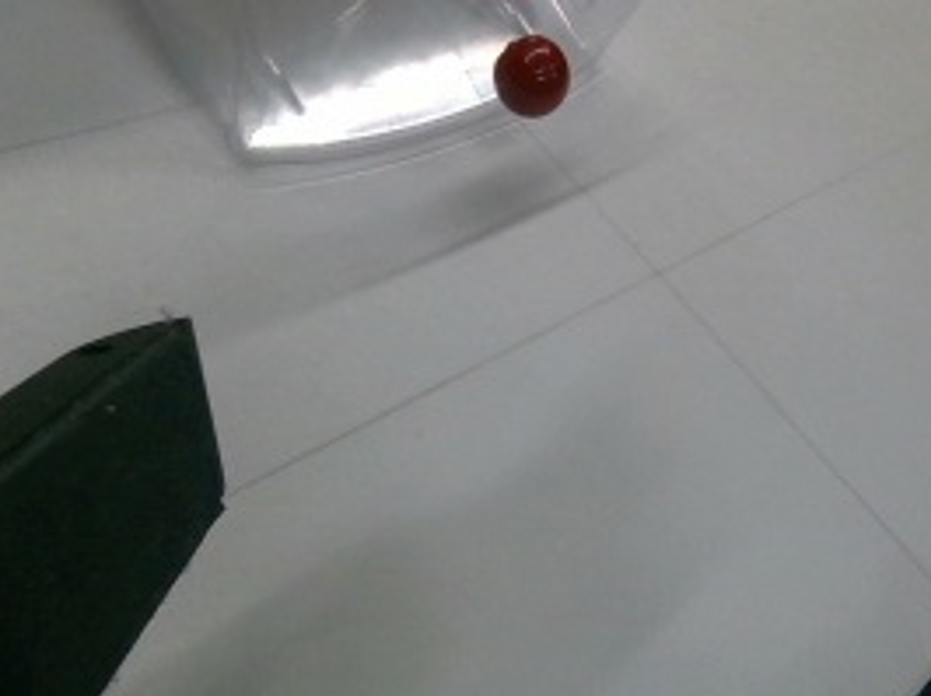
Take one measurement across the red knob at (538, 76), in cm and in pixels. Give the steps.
Real size ≈ 1.6 cm
Edge pixels: (495, 76), (568, 76)
Size in pixels = 568 - 495 = 73 px
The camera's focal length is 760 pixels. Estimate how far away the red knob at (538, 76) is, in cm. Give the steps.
Depth = focal length * real size / size in pixels = 760 * 1.6 / 73 = 16.7 cm
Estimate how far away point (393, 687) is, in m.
0.13
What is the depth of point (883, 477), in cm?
18.0
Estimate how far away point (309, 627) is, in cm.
12.8
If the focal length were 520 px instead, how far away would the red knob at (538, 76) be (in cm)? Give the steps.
Depth = focal length * real size / size in pixels = 520 * 1.6 / 73 = 11.4 cm
